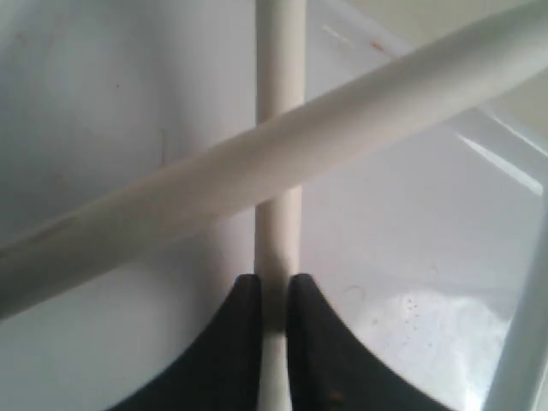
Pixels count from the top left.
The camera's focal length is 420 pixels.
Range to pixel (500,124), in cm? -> Around 18.3 centimeters.
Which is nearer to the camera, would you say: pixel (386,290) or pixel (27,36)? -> Pixel (27,36).
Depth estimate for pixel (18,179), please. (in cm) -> It's about 12.7 centimeters away.
